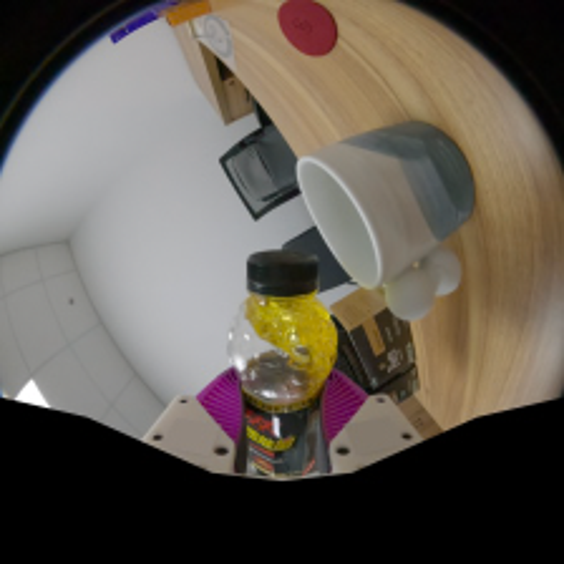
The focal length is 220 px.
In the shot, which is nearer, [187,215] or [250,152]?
[250,152]

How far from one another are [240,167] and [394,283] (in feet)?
3.349

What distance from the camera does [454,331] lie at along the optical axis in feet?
0.590

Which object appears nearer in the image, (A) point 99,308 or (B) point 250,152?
(B) point 250,152

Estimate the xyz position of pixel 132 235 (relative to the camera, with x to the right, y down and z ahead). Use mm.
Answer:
(-1200, -360, 1414)

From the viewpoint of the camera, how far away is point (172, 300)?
61.20 inches

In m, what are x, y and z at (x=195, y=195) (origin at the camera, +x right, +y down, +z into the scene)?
(-0.631, -0.612, 1.400)

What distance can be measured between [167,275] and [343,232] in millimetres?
1640

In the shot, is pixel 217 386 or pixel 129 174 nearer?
pixel 217 386

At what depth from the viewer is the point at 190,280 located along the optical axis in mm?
1532

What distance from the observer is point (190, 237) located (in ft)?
4.806

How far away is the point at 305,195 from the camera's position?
0.148 metres

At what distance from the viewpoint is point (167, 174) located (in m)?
1.338

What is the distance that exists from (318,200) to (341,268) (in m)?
1.148

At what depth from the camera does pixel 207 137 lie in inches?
51.11

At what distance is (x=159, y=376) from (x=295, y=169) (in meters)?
2.033

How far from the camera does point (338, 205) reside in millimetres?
151

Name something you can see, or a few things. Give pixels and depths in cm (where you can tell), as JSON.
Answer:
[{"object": "yellow bottle", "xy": [278, 341]}, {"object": "grey mug", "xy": [378, 207], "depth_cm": 8.0}, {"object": "wooden table", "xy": [378, 89]}]
